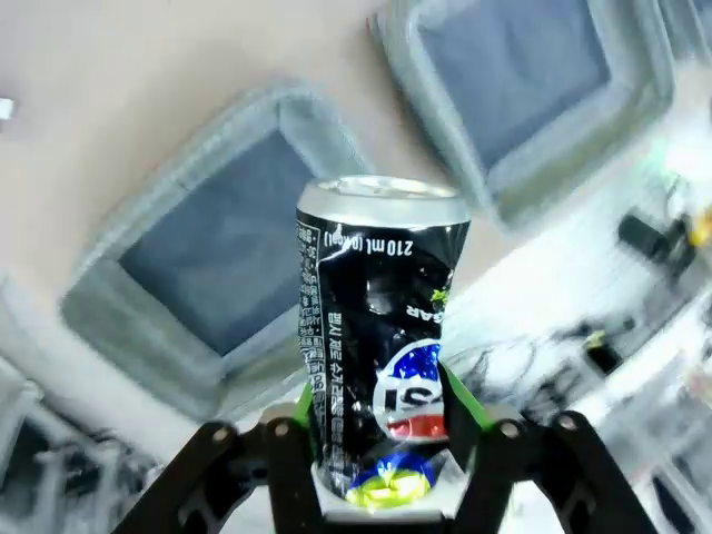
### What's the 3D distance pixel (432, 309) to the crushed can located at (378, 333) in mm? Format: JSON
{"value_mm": 16}

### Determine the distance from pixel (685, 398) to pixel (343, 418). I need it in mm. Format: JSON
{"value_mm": 1326}

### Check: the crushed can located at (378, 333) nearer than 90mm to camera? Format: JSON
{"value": false}

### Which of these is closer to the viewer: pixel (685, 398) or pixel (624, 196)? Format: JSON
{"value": "pixel (624, 196)"}

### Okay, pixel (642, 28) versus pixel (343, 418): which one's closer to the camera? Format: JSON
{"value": "pixel (343, 418)"}

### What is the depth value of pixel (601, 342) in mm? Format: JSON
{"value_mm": 831}

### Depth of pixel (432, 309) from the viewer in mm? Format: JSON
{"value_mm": 112}

